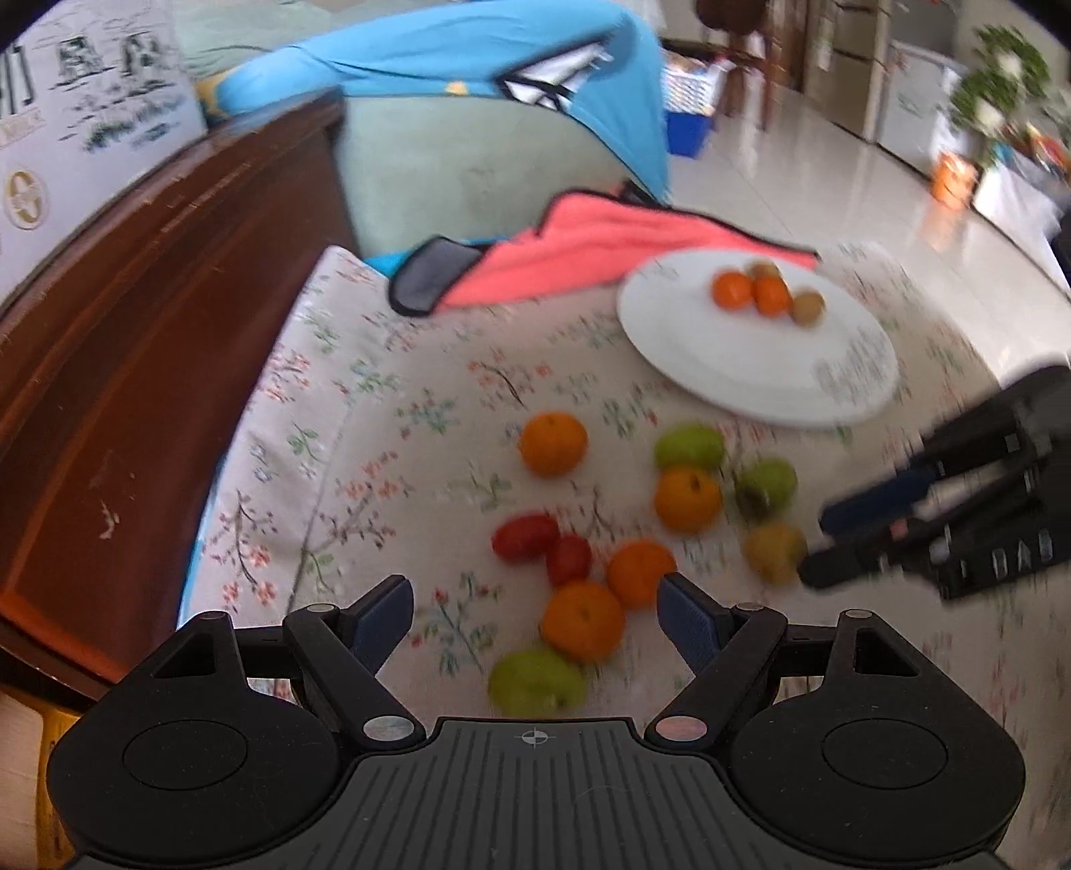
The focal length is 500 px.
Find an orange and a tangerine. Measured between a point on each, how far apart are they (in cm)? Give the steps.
Orange: pixel (582, 624), depth ~ 18.3 cm
Tangerine: pixel (637, 566), depth ~ 19.7 cm
Difference in the image plane ~ 3.0 cm
Depth difference = 19.7 - 18.3 = 1.4 cm
Straight-line distance = sqrt(difference in the image plane**2 + depth difference**2) = sqrt(3.0**2 + 1.4**2) = 3.3 cm
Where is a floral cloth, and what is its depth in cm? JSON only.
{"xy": [373, 460], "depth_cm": 27.1}
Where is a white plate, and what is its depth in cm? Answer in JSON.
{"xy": [782, 373], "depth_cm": 29.0}
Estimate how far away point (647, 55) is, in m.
0.322
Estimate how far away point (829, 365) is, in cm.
29.1
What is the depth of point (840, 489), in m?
0.234
